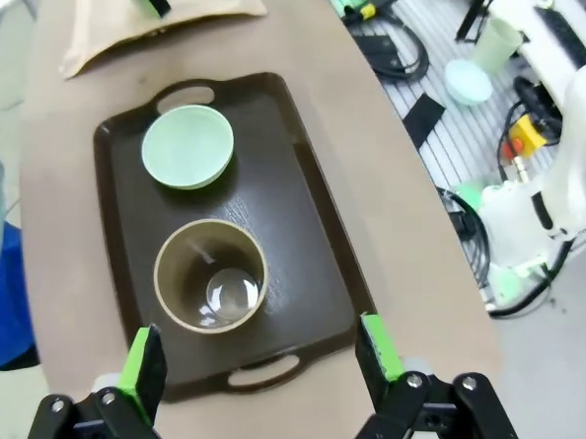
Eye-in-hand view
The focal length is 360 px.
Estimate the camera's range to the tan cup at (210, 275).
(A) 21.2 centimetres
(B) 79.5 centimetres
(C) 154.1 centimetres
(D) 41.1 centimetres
(D)
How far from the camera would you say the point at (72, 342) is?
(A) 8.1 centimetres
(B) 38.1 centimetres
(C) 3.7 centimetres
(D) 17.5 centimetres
(B)
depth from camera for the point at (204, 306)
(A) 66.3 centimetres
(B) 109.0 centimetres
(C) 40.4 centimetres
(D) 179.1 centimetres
(C)
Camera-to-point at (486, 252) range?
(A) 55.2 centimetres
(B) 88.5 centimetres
(A)
